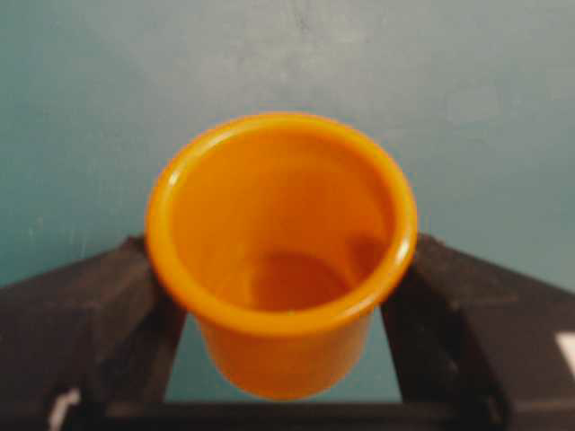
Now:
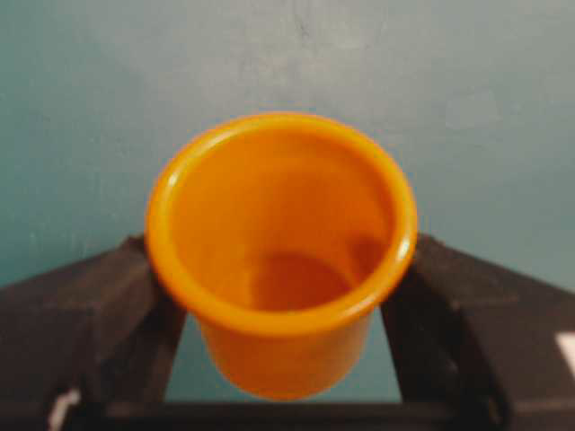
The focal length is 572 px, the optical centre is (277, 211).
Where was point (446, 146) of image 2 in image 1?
[446, 142]
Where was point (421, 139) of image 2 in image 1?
[422, 135]
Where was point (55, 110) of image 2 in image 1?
[53, 106]
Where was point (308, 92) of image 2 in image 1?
[308, 86]
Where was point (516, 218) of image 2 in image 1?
[516, 215]
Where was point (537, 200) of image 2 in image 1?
[537, 197]
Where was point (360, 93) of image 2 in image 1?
[360, 88]
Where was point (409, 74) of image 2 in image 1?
[409, 69]
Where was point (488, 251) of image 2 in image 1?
[488, 249]
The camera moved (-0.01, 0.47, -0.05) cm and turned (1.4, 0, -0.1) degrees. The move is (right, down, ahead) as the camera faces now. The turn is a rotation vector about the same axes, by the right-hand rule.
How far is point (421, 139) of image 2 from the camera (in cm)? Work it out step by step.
Same point in image 1: (422, 135)
Lens distortion: small
With the camera's turn undone = (422, 135) rotated by (-1.4, 0, 0.1) degrees = (422, 149)
Disparity in y = 149 - 139 = 10 px
Pixels from centre = 149 - 211 = -62 px
Depth = (focal length × move down - pixels from centre × move ahead) / disparity = (572 × 0.47 - (-62) × (-0.05)) / 10 = (268.84 - 3.1) / 10 = 265.74 / 10 = 26.6 cm
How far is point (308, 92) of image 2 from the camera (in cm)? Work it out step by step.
Same point in image 1: (308, 86)
Lens distortion: small
With the camera's turn undone = (308, 86) rotated by (-1.4, 0, 0.1) degrees = (308, 101)
Disparity in y = 101 - 92 = 9 px, too small to triangulate
Depth by eye ≈ 27.5 cm
